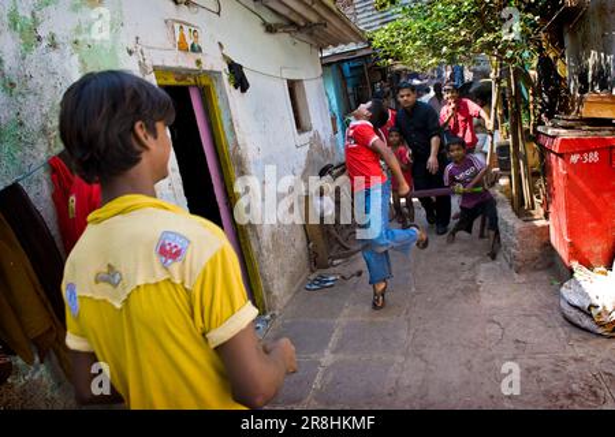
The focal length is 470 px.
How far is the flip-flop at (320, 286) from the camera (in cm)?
543.0
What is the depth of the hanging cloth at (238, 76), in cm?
459.0
